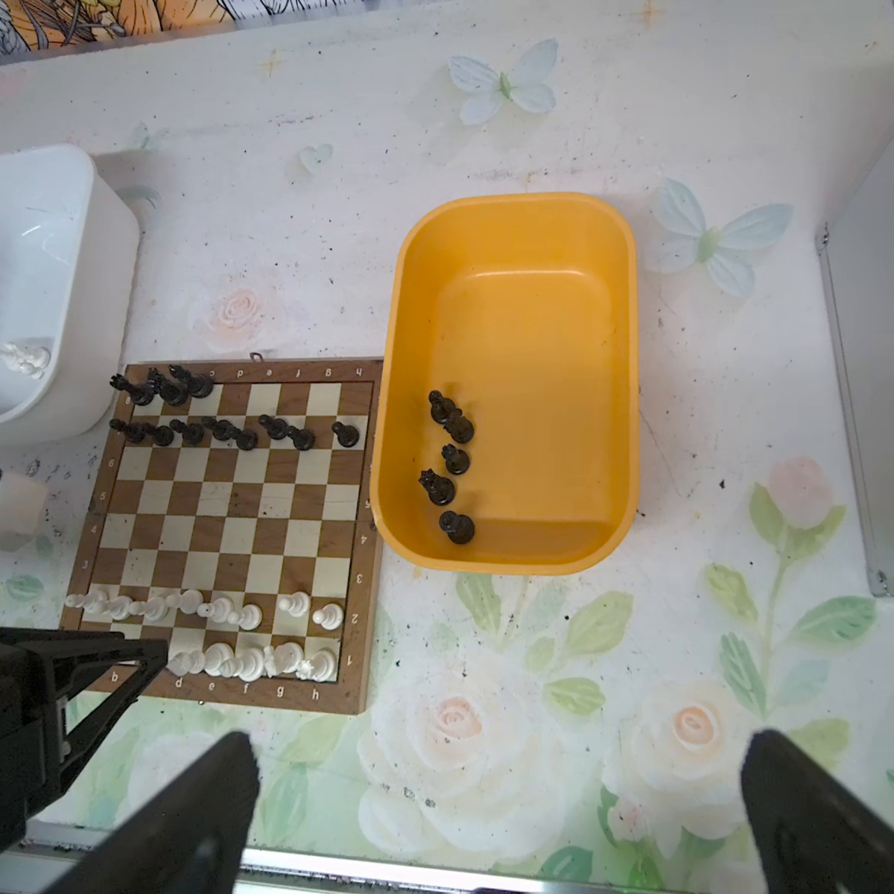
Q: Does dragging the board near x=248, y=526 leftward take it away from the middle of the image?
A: Yes
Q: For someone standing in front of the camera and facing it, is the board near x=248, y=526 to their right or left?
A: Right
